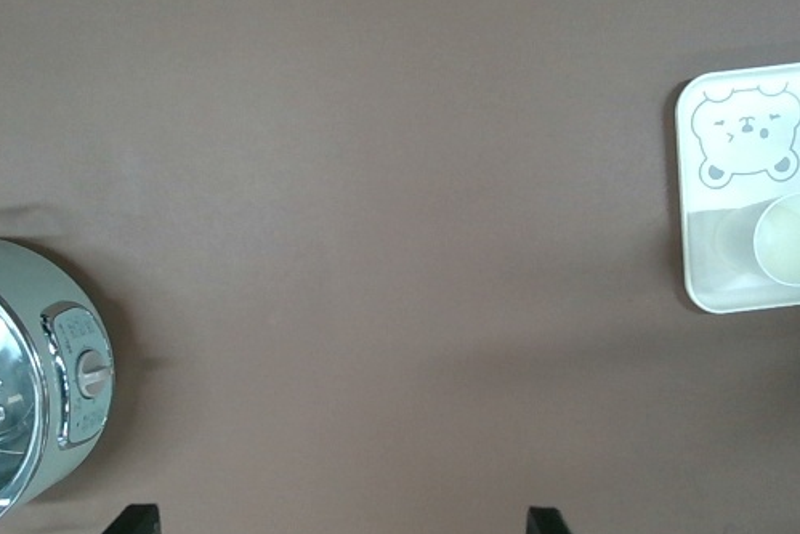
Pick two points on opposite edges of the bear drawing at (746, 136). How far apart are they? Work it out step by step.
Actual size ≈ 9.0 cm
Endpoints: (700, 142), (795, 131)
Apparent size = √((795 − 700)² + (142 − 131)²) = 96 px
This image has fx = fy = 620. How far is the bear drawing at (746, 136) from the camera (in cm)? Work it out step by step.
Distance from the camera = focal length × actual size ÷ apparent size = 620 × 9.0 ÷ 96 = 58.1 cm
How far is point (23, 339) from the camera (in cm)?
46.8
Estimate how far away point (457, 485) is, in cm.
61.6
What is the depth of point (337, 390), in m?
0.607
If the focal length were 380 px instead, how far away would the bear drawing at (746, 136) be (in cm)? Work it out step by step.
Distance from the camera = focal length × actual size ÷ apparent size = 380 × 9.0 ÷ 96 = 35.6 cm
